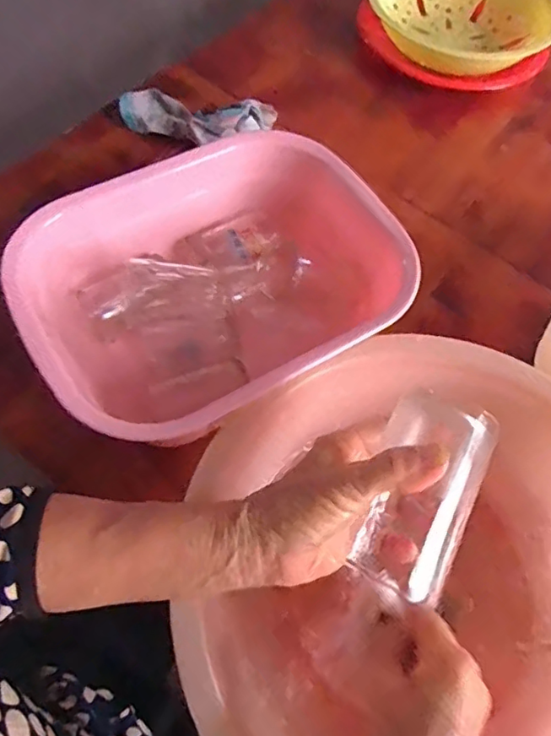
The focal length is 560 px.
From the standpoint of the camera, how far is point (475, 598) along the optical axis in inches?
16.89

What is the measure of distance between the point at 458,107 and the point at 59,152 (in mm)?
513

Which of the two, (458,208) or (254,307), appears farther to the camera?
(458,208)

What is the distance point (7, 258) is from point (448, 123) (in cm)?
55.8

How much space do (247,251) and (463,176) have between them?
30.8 cm

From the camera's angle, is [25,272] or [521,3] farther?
[521,3]

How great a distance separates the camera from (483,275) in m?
0.59

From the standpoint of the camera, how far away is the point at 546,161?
2.205 feet

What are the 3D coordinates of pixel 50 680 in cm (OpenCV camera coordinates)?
(-17.5, 24.2, 43.8)

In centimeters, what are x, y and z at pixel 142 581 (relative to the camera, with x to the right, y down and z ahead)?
(-7.5, 12.0, 31.6)

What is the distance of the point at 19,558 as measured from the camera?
30.2 cm

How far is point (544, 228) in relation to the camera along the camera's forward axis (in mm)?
618

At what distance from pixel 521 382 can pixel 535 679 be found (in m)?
0.22

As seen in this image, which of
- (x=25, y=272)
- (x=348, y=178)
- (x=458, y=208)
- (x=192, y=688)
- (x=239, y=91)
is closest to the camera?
(x=192, y=688)

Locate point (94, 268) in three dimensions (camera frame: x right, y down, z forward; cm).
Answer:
(-16.8, -9.2, 51.6)

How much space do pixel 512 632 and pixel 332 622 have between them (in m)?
0.13

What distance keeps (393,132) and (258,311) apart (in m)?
0.38

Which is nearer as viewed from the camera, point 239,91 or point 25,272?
point 25,272

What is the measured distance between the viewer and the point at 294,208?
549 millimetres

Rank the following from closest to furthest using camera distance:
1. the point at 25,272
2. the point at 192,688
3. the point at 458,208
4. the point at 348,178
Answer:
the point at 192,688 → the point at 25,272 → the point at 348,178 → the point at 458,208

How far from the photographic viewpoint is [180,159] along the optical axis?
0.50m

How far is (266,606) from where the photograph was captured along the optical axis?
0.41 metres

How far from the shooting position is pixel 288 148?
1.688 feet
